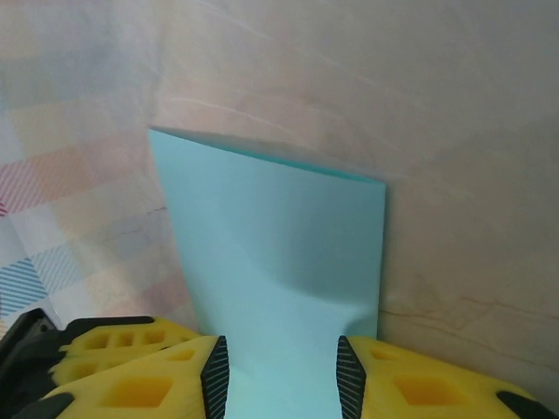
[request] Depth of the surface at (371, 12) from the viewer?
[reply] I'd estimate 6.1 cm.
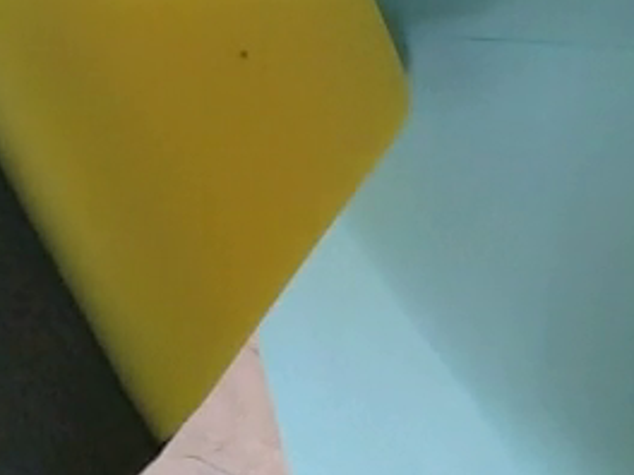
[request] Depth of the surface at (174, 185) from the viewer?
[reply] I'd estimate 6.9 cm.
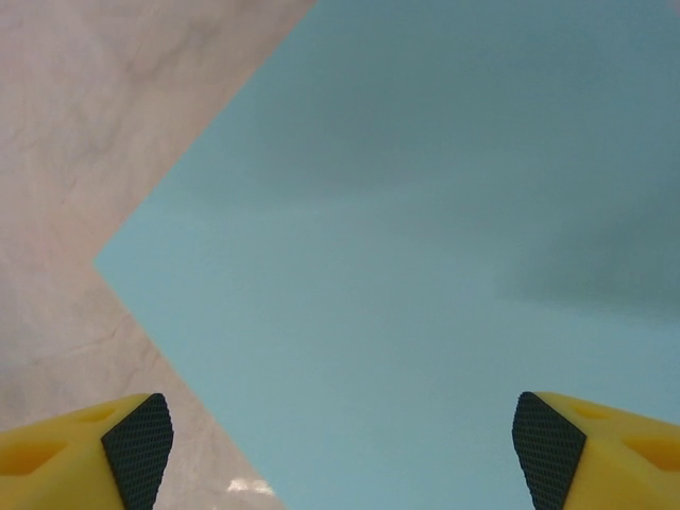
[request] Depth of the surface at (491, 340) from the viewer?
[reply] I'd estimate 12.3 cm.
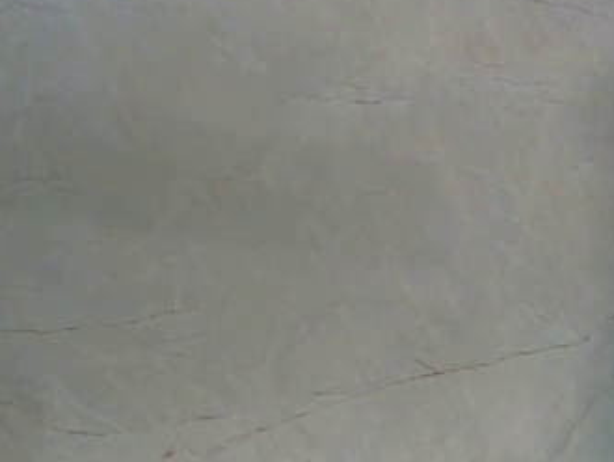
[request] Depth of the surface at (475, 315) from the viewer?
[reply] I'd estimate 21.2 cm.
